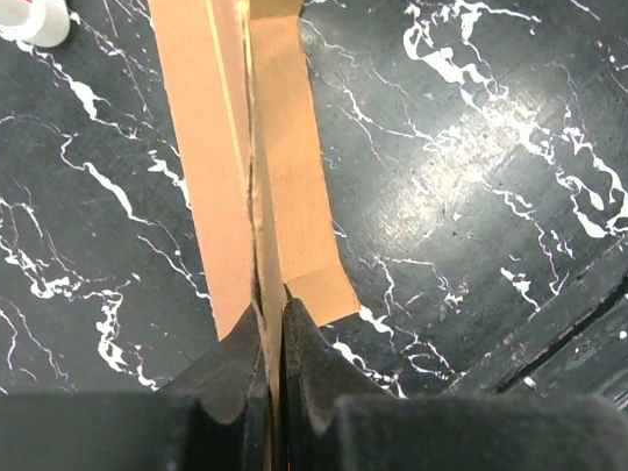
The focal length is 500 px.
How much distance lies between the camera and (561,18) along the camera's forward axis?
0.34 meters

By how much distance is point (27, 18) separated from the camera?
28.8 cm

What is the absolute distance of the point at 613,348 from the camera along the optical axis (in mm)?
394

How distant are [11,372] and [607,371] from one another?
47.0 cm

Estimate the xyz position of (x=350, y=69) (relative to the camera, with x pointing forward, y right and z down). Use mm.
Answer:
(348, 25, -114)

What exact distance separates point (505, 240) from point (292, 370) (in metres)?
0.32

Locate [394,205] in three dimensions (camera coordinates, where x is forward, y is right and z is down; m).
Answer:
(0.366, 0.058, -0.022)

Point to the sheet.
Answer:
(216,135)

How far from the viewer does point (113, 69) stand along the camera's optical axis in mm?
344

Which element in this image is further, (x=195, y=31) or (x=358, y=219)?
(x=358, y=219)

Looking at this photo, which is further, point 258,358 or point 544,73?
point 544,73

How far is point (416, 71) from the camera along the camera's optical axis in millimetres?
349

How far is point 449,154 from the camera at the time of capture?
1.182ft

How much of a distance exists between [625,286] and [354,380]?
1.233ft

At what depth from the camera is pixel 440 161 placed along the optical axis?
361 millimetres

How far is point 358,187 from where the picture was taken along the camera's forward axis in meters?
0.36

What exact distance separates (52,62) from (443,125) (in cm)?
27.7

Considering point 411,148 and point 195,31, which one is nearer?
point 195,31
